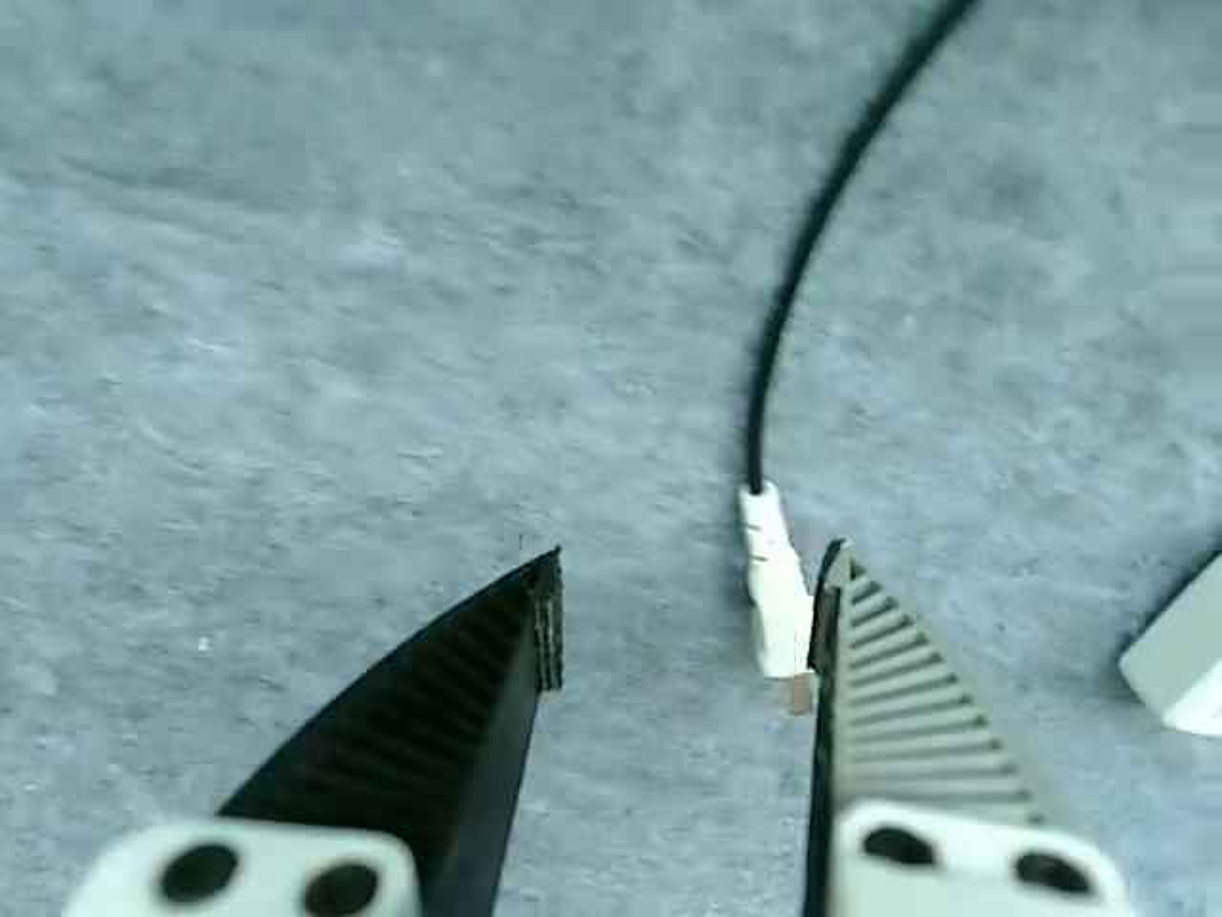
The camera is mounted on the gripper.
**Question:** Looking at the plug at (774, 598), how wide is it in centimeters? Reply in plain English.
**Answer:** To fit around the plug at (774, 598), the fingers should spread 1.1 centimetres.

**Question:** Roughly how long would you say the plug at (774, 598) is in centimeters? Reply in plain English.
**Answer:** The span of the plug at (774, 598) along its longest direction is 4.2 centimetres.

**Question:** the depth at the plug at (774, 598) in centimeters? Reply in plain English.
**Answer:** Seen from the camera, the plug at (774, 598) lies at a depth of 17.9 centimetres.

